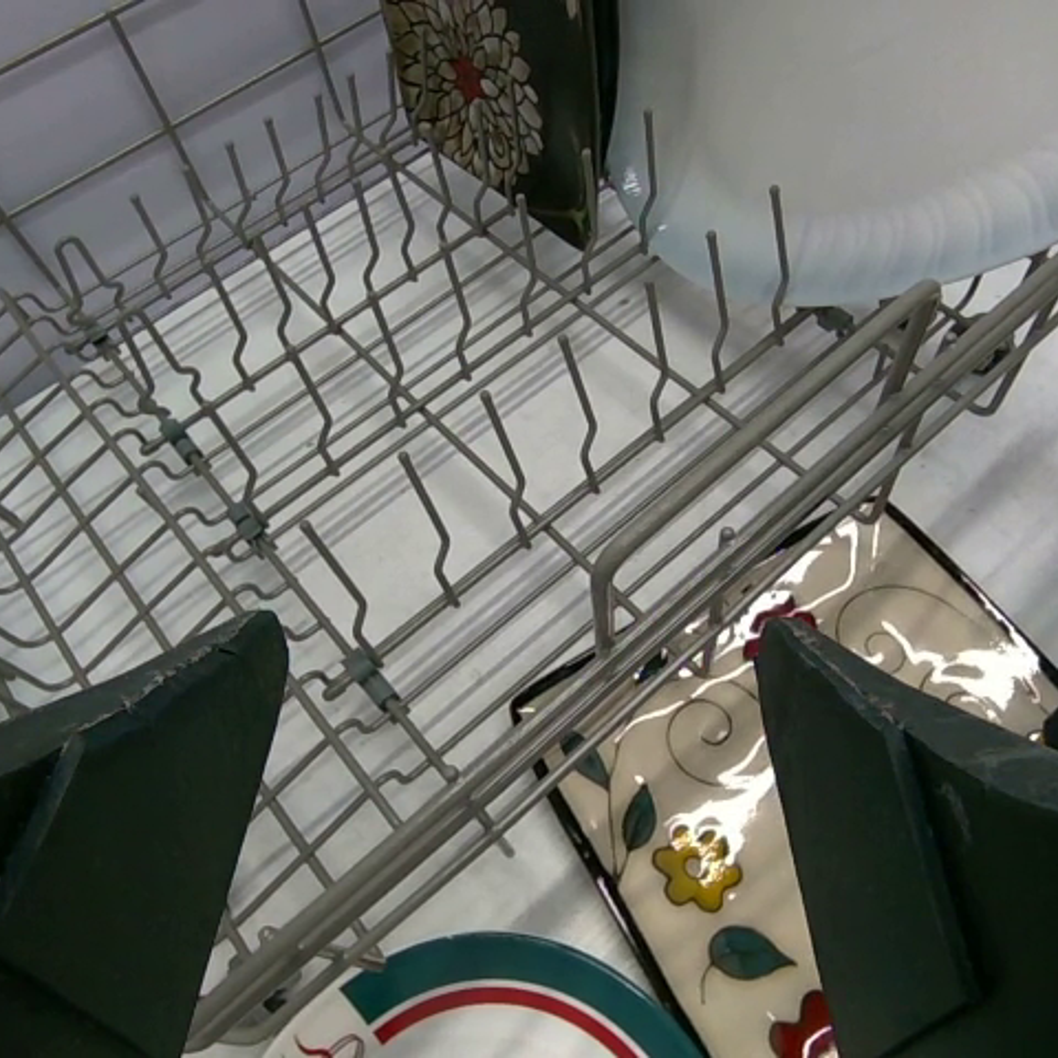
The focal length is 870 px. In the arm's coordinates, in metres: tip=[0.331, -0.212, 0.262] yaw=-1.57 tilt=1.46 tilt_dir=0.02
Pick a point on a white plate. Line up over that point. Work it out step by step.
White plate: pixel (933, 137)
Where the gripper would land: (599, 902)
Offset right in the picture ≈ 0.153 m
Offset up in the picture ≈ 0.268 m
Picture right, in the arm's axes = (cos(yaw), sin(yaw)) = (cos(-1.57), sin(-1.57)) = (0.001, -1.000)
Picture up, in the arm's axes = (-sin(yaw), cos(yaw)) = (1.000, 0.001)
Move = offset right × picture right + offset up × picture up = 0.153 × (0.001, -1.000) + 0.268 × (1.000, 0.001) = (0.268, -0.153) m
New position = tip + move = (0.331, -0.212) + (0.268, -0.153) = (0.599, -0.365) m
Length of the move = √(0.268² + (-0.153)²) = 0.309 m
Lined up before the move (within 0.02 m)? 0.309 ≥ 0.02, so no
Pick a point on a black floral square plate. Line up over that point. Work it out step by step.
Black floral square plate: pixel (508, 78)
Where the gripper would land: (599, 902)
Offset right in the picture ≈ -0.034 m
Offset up in the picture ≈ 0.394 m
Picture right, in the arm's axes = (cos(yaw), sin(yaw)) = (cos(-1.57), sin(-1.57)) = (0.001, -1.000)
Picture up, in the arm's axes = (-sin(yaw), cos(yaw)) = (1.000, 0.001)
Move = offset right × picture right + offset up × picture up = -0.034 × (0.001, -1.000) + 0.394 × (1.000, 0.001) = (0.394, 0.034) m
New position = tip + move = (0.331, -0.212) + (0.394, 0.034) = (0.725, -0.178) m
Length of the move = √(0.394² + 0.034²) = 0.395 m
Lined up before the move (within 0.02 m)? 0.395 ≥ 0.02, so no
